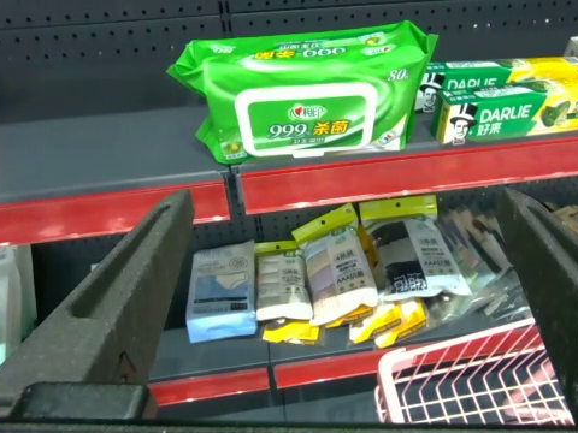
The image puts pixel column 389, row 268 at a depth of 698 mm.
Between pixel column 340, row 170 and pixel column 454, row 290, the lens is nearest to pixel column 340, row 170.
In this image, the depth of pixel column 475, row 108 is roughly 375 mm.
The z-distance from the camera to pixel column 13, row 152 is 429 mm.
The range from the camera to pixel column 92, row 88 is 534 mm.
